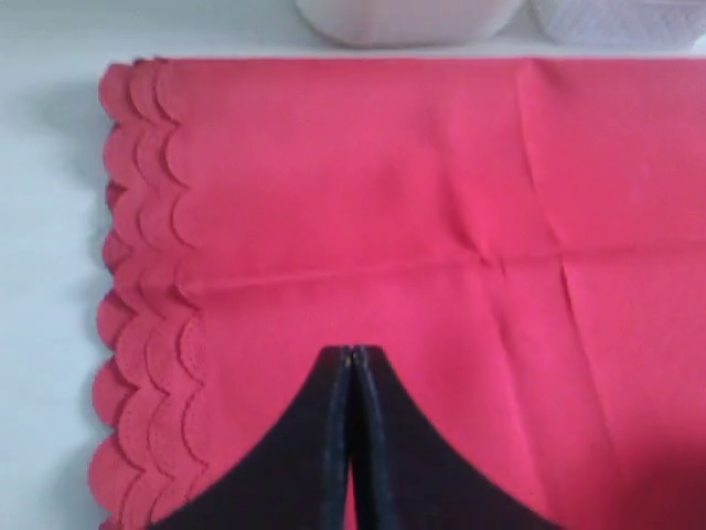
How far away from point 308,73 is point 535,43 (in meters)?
0.174

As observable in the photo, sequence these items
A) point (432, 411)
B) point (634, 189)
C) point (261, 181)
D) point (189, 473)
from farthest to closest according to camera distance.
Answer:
point (634, 189)
point (261, 181)
point (432, 411)
point (189, 473)

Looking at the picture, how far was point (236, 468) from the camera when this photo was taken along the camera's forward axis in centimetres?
7.1

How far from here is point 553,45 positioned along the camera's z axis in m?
0.390

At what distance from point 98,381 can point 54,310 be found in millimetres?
43

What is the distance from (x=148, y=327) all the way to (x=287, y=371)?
7.1 cm

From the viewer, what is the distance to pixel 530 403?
0.927 ft

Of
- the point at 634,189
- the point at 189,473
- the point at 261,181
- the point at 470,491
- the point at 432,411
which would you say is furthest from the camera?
the point at 634,189

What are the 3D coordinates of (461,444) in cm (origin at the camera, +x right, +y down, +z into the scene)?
(5.5, 10.1, 27.0)

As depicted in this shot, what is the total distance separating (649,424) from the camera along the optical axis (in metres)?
0.288

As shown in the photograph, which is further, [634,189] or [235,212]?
[634,189]

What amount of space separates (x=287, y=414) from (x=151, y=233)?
223 mm

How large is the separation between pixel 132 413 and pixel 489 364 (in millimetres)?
177

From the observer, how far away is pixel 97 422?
0.836 feet

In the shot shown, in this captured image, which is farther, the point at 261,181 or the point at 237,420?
the point at 261,181

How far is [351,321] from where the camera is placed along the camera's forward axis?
28.4cm

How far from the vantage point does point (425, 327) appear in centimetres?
29.0

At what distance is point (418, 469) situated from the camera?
7.2cm

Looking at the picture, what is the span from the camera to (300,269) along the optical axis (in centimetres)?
29.0

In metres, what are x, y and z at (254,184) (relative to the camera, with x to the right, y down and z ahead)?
(-0.054, -0.031, 0.303)

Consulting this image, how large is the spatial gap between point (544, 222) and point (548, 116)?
77mm

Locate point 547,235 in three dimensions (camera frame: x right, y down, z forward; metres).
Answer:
(0.116, -0.003, 0.322)

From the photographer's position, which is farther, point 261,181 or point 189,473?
point 261,181
